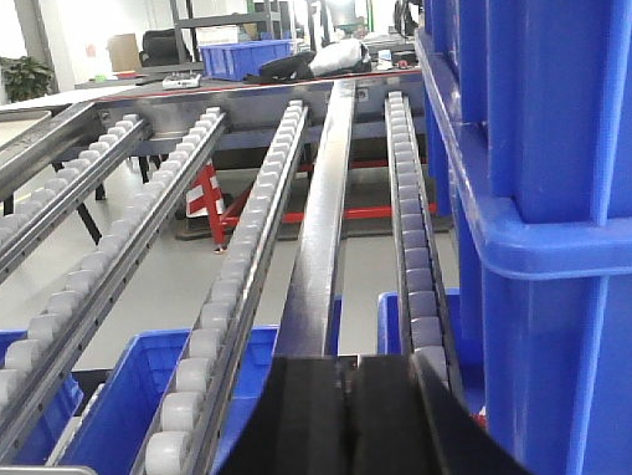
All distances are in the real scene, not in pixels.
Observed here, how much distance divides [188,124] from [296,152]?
1.262 ft

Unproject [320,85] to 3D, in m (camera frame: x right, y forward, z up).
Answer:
(0.010, 1.209, 0.301)

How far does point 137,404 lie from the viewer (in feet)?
4.29

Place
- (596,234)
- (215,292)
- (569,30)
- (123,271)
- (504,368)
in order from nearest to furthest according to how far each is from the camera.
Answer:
(569,30)
(596,234)
(504,368)
(215,292)
(123,271)

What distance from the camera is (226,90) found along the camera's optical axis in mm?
1234

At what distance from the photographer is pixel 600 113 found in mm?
204

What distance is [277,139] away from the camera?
0.99 metres

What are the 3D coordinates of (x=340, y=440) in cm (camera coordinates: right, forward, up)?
(0.4, 8.9, -2.9)

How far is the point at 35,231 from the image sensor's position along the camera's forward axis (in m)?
0.80

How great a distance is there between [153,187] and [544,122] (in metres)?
0.70

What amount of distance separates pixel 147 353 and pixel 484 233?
1.24m

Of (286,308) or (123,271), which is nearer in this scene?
(286,308)

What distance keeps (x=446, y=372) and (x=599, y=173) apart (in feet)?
0.86

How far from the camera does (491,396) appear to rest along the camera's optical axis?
1.100ft

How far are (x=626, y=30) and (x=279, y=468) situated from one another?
17.5 centimetres

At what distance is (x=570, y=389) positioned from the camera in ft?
0.85

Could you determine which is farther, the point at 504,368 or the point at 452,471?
the point at 504,368

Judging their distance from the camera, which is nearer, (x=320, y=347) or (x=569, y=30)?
(x=569, y=30)

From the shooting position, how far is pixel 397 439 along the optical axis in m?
0.09

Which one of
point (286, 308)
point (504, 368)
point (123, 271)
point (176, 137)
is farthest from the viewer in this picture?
point (176, 137)

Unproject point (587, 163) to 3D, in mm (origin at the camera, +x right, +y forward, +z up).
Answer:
(97, 216, 26)

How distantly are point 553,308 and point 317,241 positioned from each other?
0.34 meters

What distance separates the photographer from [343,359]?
0.357 ft
